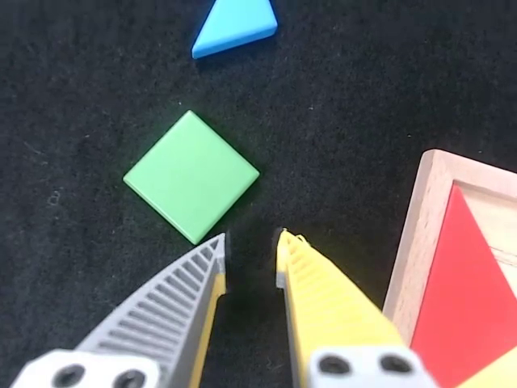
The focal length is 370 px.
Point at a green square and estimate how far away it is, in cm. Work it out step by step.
Position in the image: (191, 177)
Edge pixels: (155, 144), (227, 209)
Apparent size = √((227 - 155)² + (209 - 144)²) = 97 px
Real size ≈ 3.4 cm
Distance = focal length × real size / apparent size = 370 × 3.4 / 97 = 13.0 cm
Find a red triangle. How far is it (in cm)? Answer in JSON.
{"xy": [465, 329], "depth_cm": 14.3}
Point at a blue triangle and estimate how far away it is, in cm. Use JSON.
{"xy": [236, 23], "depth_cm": 13.8}
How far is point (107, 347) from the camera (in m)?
0.079
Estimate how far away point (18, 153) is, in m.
0.133
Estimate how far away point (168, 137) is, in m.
0.131
